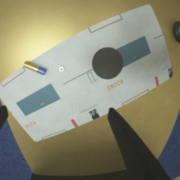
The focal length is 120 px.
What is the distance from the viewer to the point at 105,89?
15.32 inches

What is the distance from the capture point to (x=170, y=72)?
15.74 inches

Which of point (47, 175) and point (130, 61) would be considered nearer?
point (130, 61)

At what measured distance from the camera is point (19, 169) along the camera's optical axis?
1740mm

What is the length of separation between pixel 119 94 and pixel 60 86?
0.199 m

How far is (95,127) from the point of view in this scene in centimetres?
44.0

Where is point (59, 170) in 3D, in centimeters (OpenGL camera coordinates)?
(-14.7, -43.8, -52.9)

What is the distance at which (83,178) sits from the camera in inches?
21.53

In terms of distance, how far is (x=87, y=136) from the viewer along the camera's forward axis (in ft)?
1.486

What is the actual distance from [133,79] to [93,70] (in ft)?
0.469

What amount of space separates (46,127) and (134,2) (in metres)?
0.544

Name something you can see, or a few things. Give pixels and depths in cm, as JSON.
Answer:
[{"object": "battery", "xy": [34, 68], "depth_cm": 31.5}, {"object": "coaster", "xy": [107, 63], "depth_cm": 35.5}]

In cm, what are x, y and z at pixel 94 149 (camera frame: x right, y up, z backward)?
(2.9, -26.1, -48.6)

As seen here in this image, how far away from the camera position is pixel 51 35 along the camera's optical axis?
12.16 inches

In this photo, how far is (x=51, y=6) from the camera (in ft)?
0.909

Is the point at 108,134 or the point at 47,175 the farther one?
the point at 47,175

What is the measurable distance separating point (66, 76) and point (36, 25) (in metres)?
0.185

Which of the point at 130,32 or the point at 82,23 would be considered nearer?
the point at 82,23
